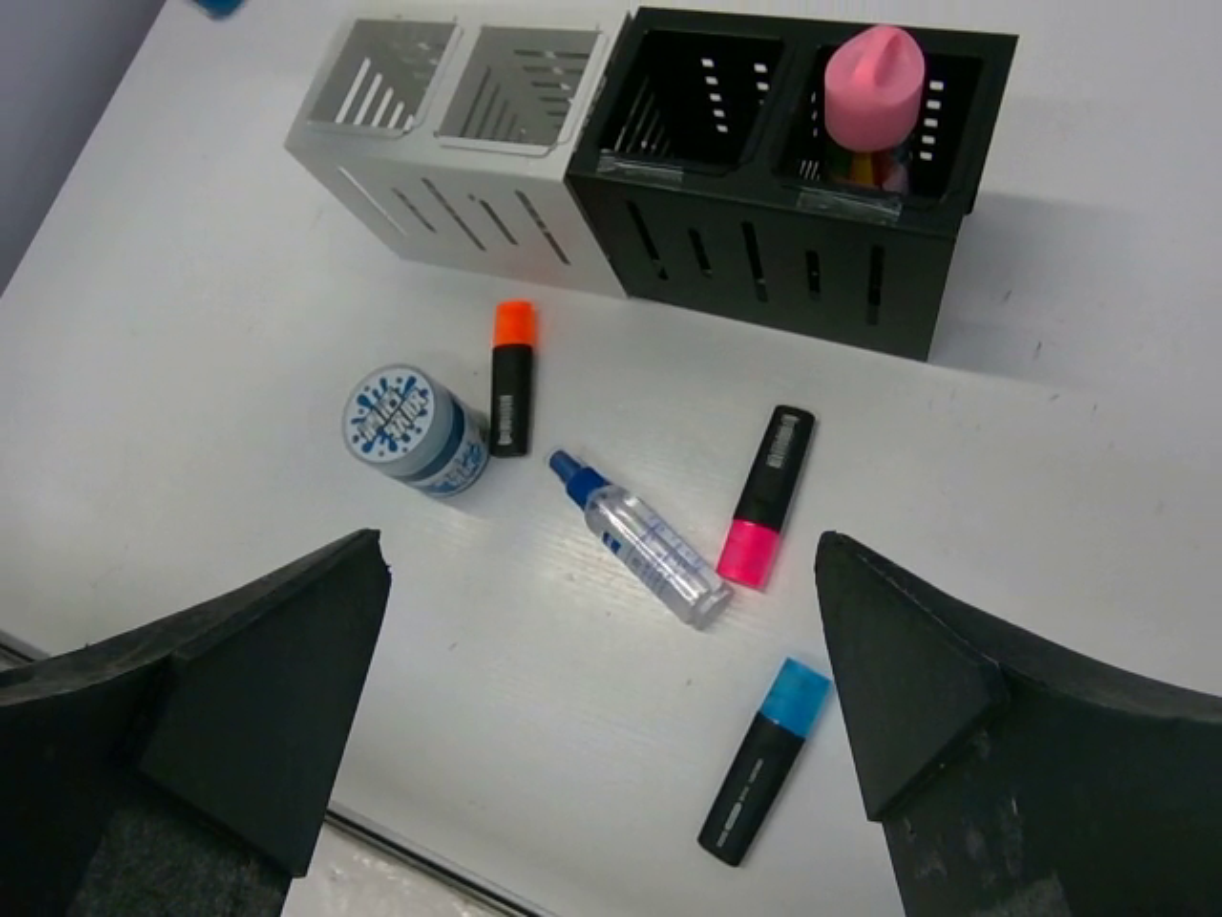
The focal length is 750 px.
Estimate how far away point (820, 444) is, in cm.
42.9
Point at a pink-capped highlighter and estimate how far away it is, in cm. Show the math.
Pixel: (764, 497)
Edge pixels: (739, 582), (797, 408)
Size in the image = √((797 - 739)² + (582 - 408)²) = 183 px
Physical size ≈ 10.4 cm
Distance from the camera = focal length × physical size / size in the image = 750 × 10.4 / 183 = 42.6 cm
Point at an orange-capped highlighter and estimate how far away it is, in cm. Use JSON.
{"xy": [510, 375], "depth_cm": 48.1}
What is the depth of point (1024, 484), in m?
0.393
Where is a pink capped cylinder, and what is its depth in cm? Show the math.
Pixel: (875, 83)
Edge pixels: (824, 97), (919, 112)
Size in the image = √((919 - 824)² + (112 - 97)²) = 96 px
Physical size ≈ 4.1 cm
Distance from the camera = focal length × physical size / size in the image = 750 × 4.1 / 96 = 32.0 cm
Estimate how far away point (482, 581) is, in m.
0.460
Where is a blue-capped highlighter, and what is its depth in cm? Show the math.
Pixel: (764, 759)
Edge pixels: (717, 857), (812, 667)
Size in the image = √((812 - 717)² + (857 - 667)²) = 212 px
Physical size ≈ 10.5 cm
Distance from the camera = focal length × physical size / size in the image = 750 × 10.5 / 212 = 37.1 cm
